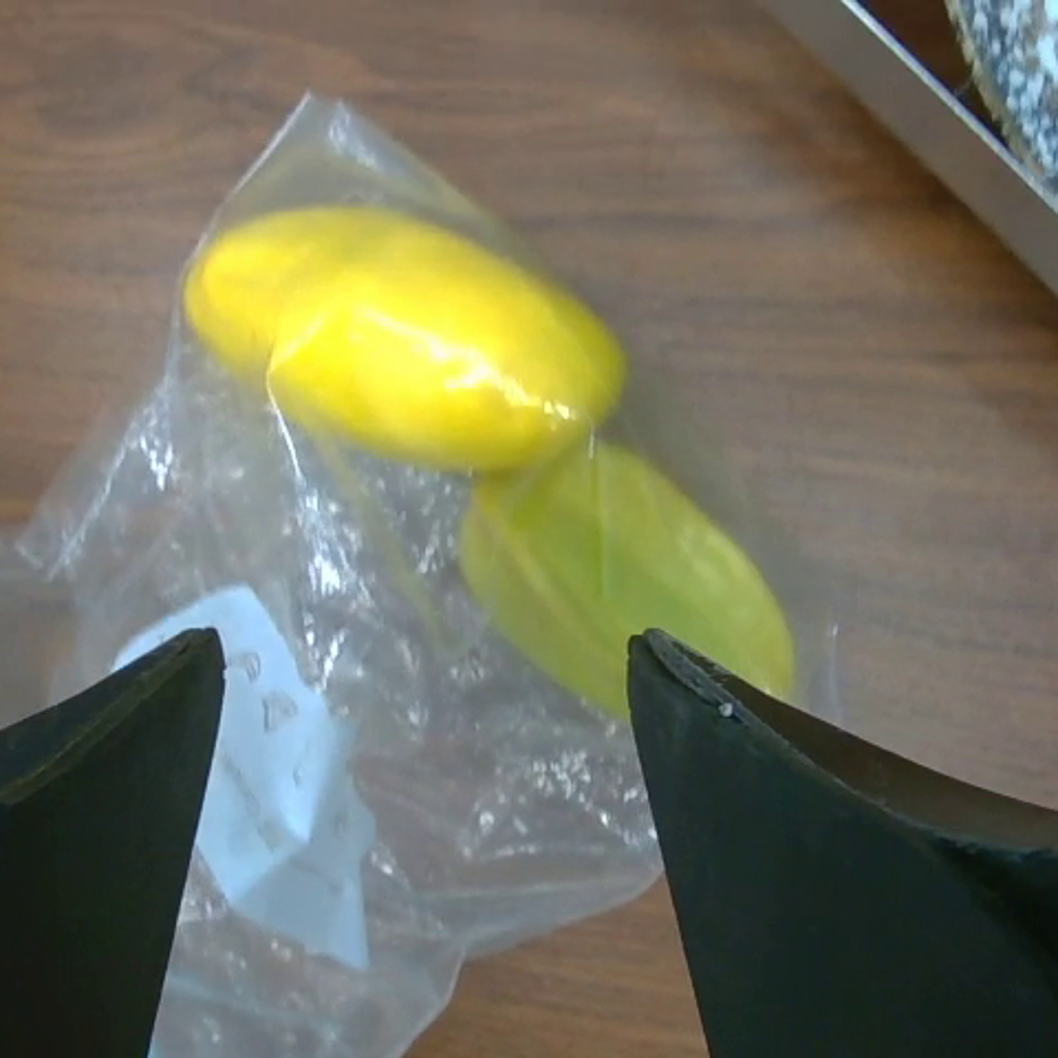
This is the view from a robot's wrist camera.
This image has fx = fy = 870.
- Please work out how wide the yellow fruit near (393, 336) is. (Unit: m) Return JSON.
- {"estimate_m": 0.055}
- Tell me how far into the scene the yellow fruit near (393, 336) sits, measured from the camera. (Unit: m) Return JSON.
- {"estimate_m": 0.184}
- how big is the yellow fruit near (393, 336) lengthwise
(Unit: m) Return JSON.
- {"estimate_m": 0.111}
